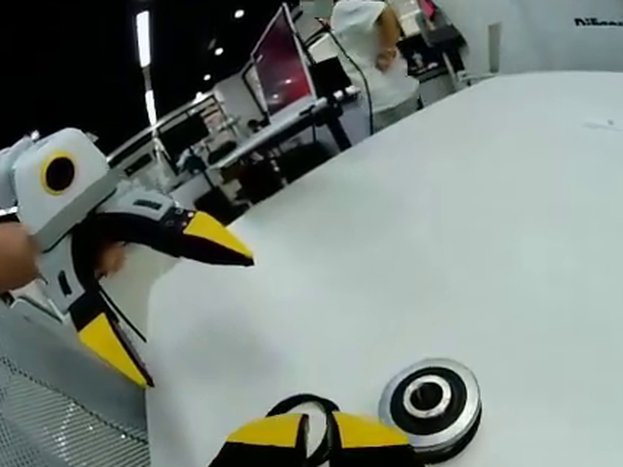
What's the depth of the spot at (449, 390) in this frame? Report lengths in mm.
100 mm
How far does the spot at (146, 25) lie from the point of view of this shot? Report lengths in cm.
205.6 cm
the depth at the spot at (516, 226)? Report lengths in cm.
19.0 cm
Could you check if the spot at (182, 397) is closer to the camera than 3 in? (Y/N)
N
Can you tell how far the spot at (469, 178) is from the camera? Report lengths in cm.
28.4 cm
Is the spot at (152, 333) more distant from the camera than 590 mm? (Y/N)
N
